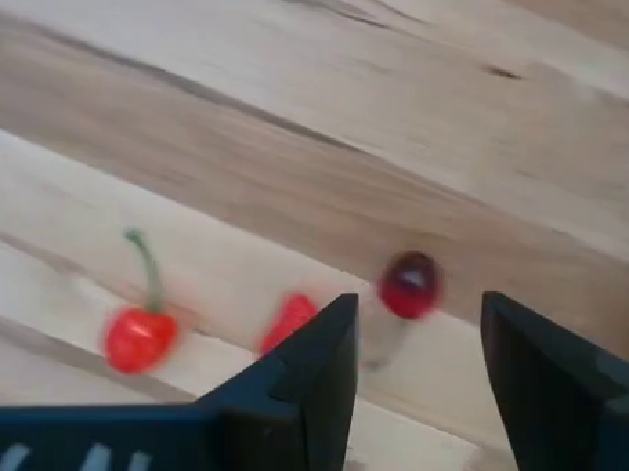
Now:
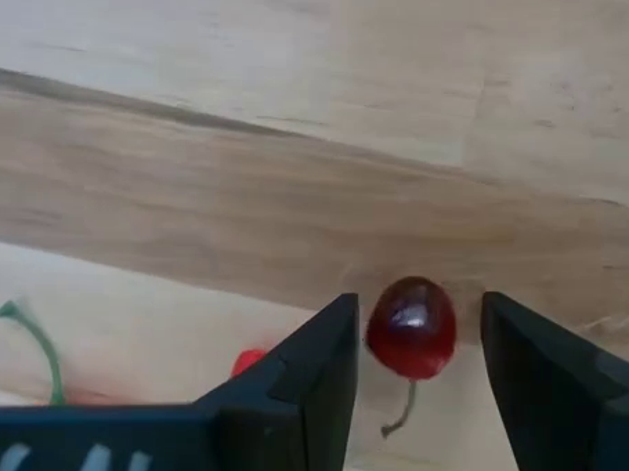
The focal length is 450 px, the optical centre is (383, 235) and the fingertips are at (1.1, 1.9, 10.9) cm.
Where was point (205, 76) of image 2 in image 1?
[307, 102]
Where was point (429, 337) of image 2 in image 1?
[421, 292]
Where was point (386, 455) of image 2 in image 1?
[379, 391]
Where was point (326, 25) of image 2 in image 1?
[394, 84]
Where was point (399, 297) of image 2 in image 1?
[404, 264]
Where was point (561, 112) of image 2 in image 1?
[539, 168]
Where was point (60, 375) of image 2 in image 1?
[156, 288]
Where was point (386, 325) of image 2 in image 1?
[392, 280]
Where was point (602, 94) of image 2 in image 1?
[568, 161]
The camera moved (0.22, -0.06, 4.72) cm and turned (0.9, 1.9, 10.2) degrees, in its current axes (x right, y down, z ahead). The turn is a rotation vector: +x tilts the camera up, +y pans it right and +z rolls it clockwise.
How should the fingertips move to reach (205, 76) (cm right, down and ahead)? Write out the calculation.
Match in image 1: (307, 102)
Lens distortion: small
Corrected for the turn = (307, 102) rotated by (-0.9, -1.9, -10.2) degrees = (270, 126)
Shift in x = 270 - 205 = 65 px
Pixels from centre = 270 - 383 = -113 px
Depth = (focal length * move right - pixels from centre * move ahead) / shift = (450 * 0.22 - (-113) * 4.72) / 65 = (99 - (-533.36)) / 65 = 632.36 / 65 = 9.7 cm
Right of the camera = (x - centre x) * depth / focal length = (205 - 383) * 9.7 / 450 = -3.8 cm
Down from the camera = (y - centre y) * depth / focal length = (76 - 235) * 9.7 / 450 = -3.4 cm
From the fingertips = (right, down, depth) - fingertips = (-3.8, -3.4, 9.7) - (1.1, 1.9, 10.9) = (-4.9, -5.3, -1.2) cm
Between the fingers? no
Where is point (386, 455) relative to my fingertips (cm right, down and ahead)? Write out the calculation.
Match in image 1: (379, 391)
Lens distortion: small
Corrected for the turn = (379, 391) rotated by (-0.9, -1.9, -10.2) degrees = (393, 398)
Shift in y = 398 - 455 = -57 px
Pixels from centre = 398 - 235 = 163 px
Depth = (focal length * move down - pixels from centre * move ahead) / shift = (450 * (-0.06) - 163 * 4.72) / (-57) = (-27 - 769.36) / (-57) = -796.36 / (-57) = 14.0 cm
Right of the camera = (x - centre x) * depth / focal length = (386 - 383) * 14.0 / 450 = 0.1 cm
Down from the camera = (y - centre y) * depth / focal length = (455 - 235) * 14.0 / 450 = 6.8 cm
From the fingertips = (right, down, depth) - fingertips = (0.1, 6.8, 14.0) - (1.1, 1.9, 10.9) = (-1.0, 4.9, 3.1) cm
Between the fingers? no
